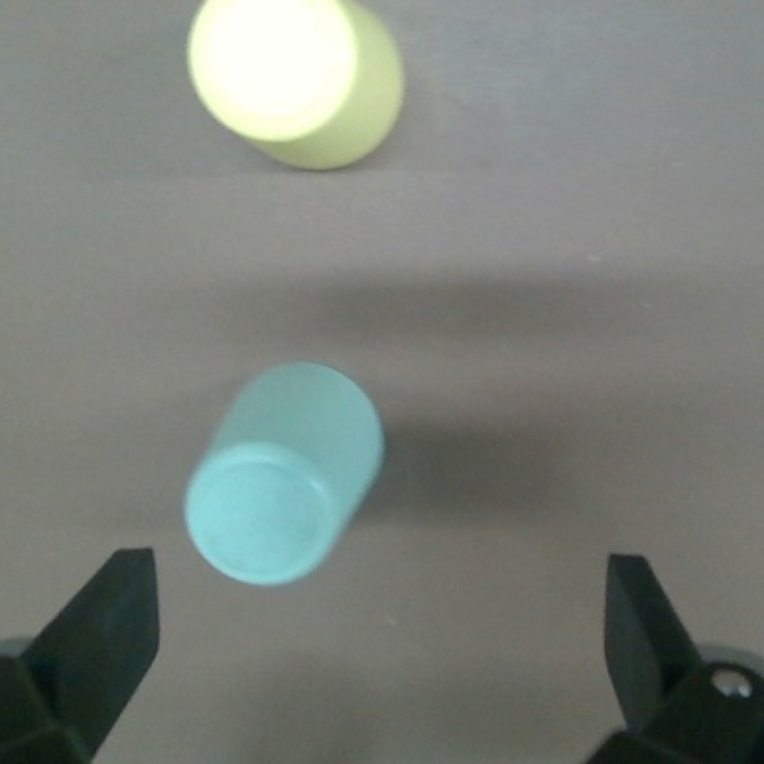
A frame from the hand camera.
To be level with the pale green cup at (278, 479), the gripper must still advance 11.0 centimetres.
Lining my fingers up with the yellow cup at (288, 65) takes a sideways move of 3.8 centimetres to the left.
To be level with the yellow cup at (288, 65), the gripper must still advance 10.2 centimetres.
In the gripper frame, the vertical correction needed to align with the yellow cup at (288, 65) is 12.4 centimetres up.
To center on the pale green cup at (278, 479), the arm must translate left.
